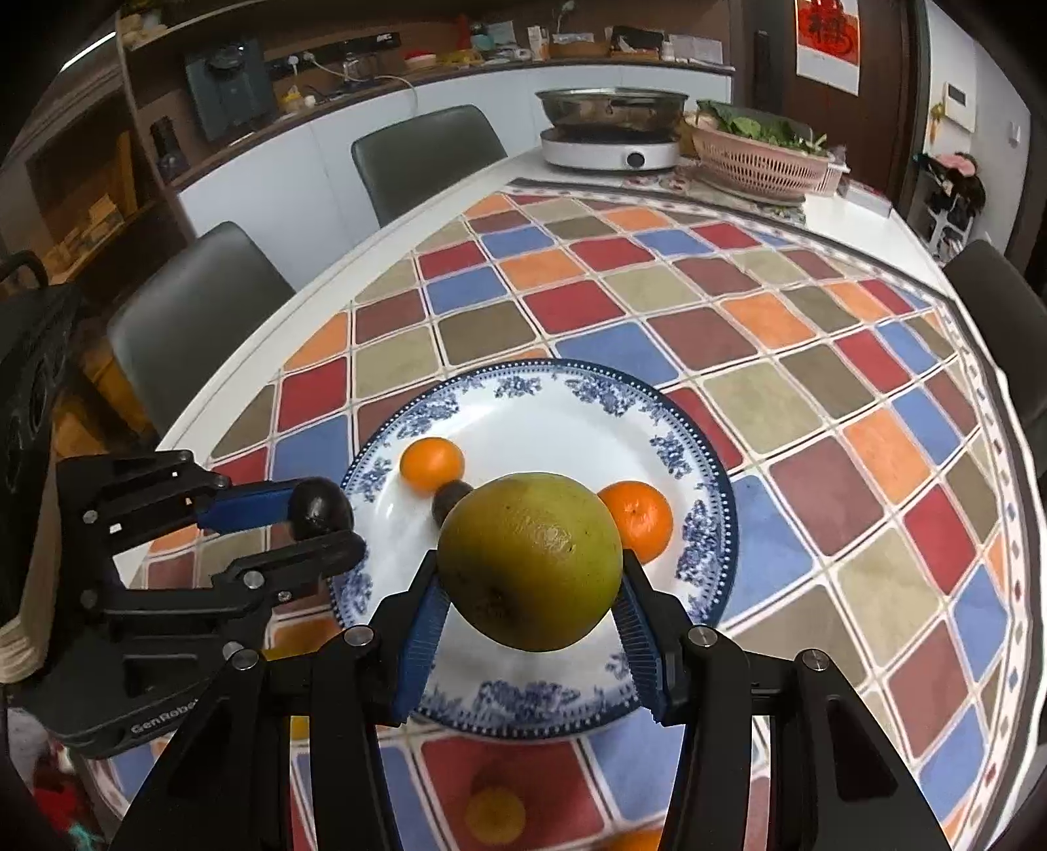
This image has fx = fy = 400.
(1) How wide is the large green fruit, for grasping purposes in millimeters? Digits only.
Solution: 48
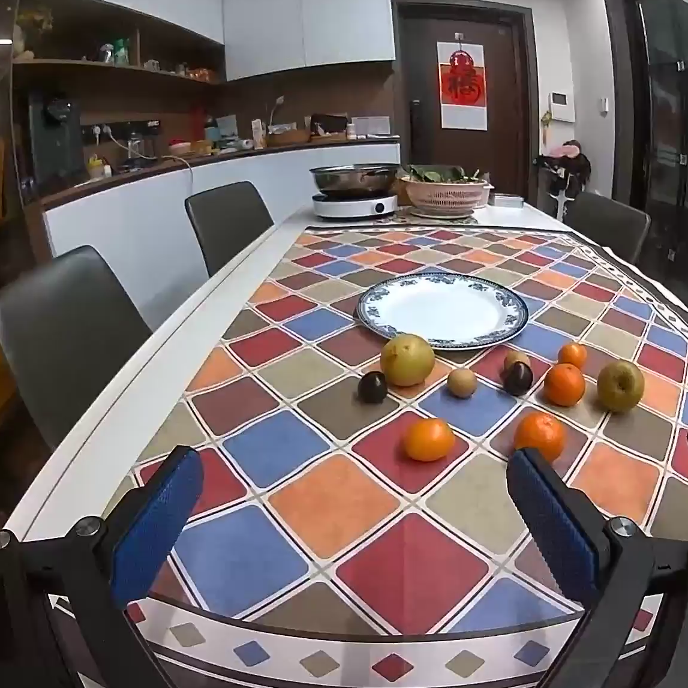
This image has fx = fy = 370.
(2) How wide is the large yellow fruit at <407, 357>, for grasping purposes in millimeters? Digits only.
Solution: 48
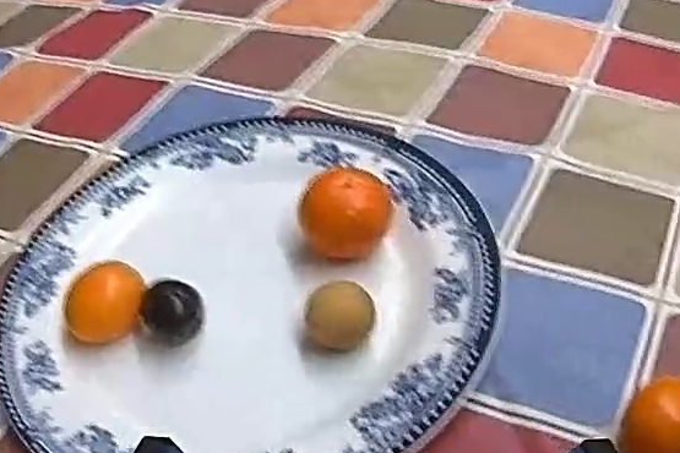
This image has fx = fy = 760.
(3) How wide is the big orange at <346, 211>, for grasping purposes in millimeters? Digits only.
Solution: 37
